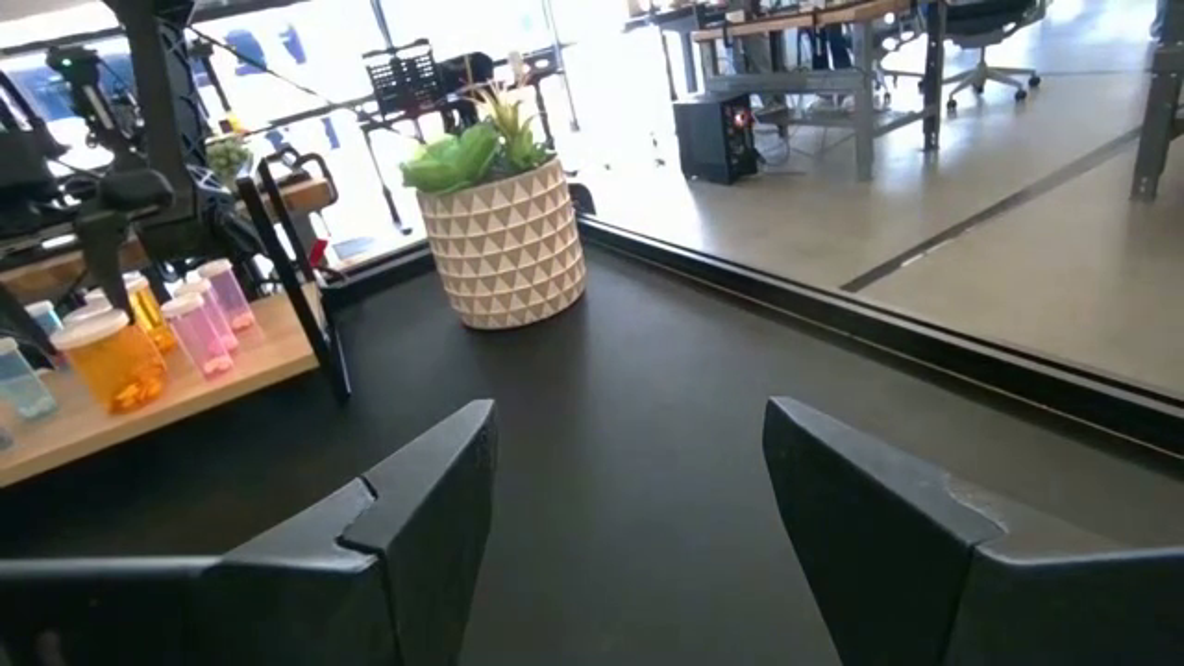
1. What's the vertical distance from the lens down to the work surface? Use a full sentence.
The camera is 22.2 cm above the work surface.
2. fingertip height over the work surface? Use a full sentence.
The tool tip's height over the work surface is 15.4 cm.
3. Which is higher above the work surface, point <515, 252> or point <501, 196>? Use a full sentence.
Of point <515, 252> and point <501, 196>, point <501, 196> is higher.
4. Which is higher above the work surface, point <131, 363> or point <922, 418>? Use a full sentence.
Of point <131, 363> and point <922, 418>, point <131, 363> is higher.
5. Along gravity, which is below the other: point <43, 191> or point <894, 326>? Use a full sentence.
The one that's lower is point <894, 326>.
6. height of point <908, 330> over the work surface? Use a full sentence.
Relative to the work surface, the height of point <908, 330> is 1.7 cm.
